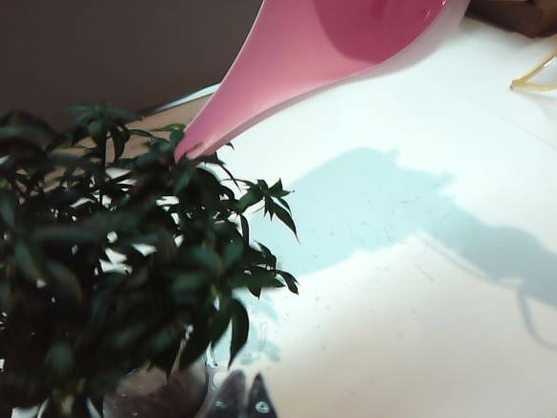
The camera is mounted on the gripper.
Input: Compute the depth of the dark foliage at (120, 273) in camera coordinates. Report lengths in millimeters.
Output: About 215mm.
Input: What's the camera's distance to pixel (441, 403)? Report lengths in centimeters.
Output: About 42.3cm.
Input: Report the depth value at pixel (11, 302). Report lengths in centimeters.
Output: About 17.8cm.
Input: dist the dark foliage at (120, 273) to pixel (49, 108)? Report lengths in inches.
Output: About 23.1in.
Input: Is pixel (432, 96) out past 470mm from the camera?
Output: Yes.
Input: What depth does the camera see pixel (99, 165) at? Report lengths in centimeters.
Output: About 23.7cm.
